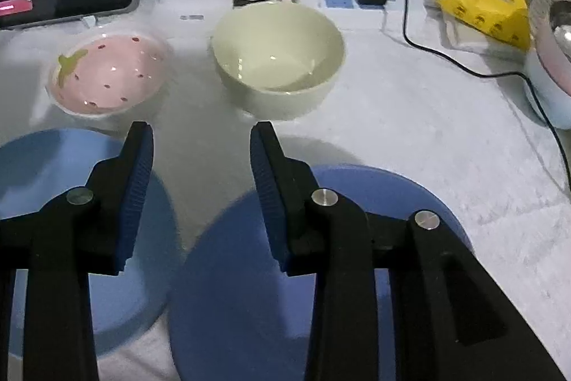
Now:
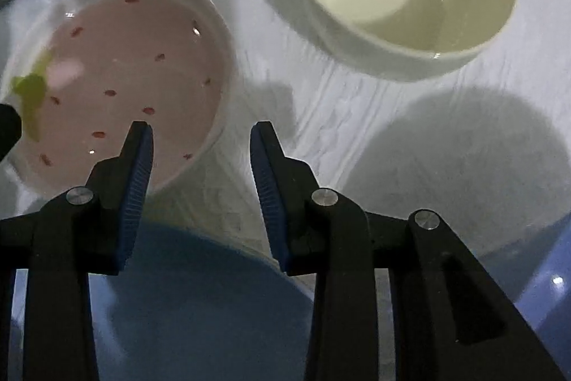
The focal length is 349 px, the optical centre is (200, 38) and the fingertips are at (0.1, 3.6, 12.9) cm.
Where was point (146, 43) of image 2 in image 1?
[135, 65]
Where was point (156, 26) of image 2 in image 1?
[144, 58]
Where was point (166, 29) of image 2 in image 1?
[148, 61]
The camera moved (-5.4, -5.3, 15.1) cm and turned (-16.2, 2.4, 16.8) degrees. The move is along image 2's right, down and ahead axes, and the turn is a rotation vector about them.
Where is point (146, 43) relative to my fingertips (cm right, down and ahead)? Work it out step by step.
Same point in image 1: (135, 65)
Lens distortion: small
Without the rotation = (135, 65) rotated by (16.2, -2.4, -16.8) degrees = (115, -13)
Parallax in y = -13 - 43 = -56 px
Pixels from centre = -13 - 38 = -51 px
Depth = (focal length * move down - pixels from centre * move ahead) / parallax = (349 * (-5.3) - (-51) * 15.1) / (-56) = (-1849.7 - (-770.1)) / (-56) = -1079.6 / (-56) = 19.3 cm
Right of the camera = (x - centre x) * depth / focal length = (146 - 200) * 19.3 / 349 = -3.0 cm
Down from the camera = (y - centre y) * depth / focal length = (43 - 38) * 19.3 / 349 = 0.3 cm
From the fingertips = (right, down, depth) - fingertips = (-3.0, 0.3, 19.3) - (0.1, 3.6, 12.9) = (-3.1, -3.3, 6.4) cm
Between the fingers? no
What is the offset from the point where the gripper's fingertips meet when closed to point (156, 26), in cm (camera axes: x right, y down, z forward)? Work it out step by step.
Same point in image 1: (144, 58)
Lens distortion: small
Without the rotation = (144, 58) rotated by (16.2, -2.4, -16.8) degrees = (122, -23)
Parallax in y = -23 - 26 = -49 px
Pixels from centre = -23 - 38 = -61 px
Depth = (focal length * move down - pixels from centre * move ahead) / parallax = (349 * (-5.3) - (-61) * 15.1) / (-49) = (-1849.7 - (-921.1)) / (-49) = -928.6 / (-49) = 19.0 cm
Right of the camera = (x - centre x) * depth / focal length = (156 - 200) * 19.0 / 349 = -2.4 cm
Down from the camera = (y - centre y) * depth / focal length = (26 - 38) * 19.0 / 349 = -0.7 cm
From the fingertips = (right, down, depth) - fingertips = (-2.4, -0.7, 19.0) - (0.1, 3.6, 12.9) = (-2.5, -4.3, 6.1) cm
Between the fingers? no
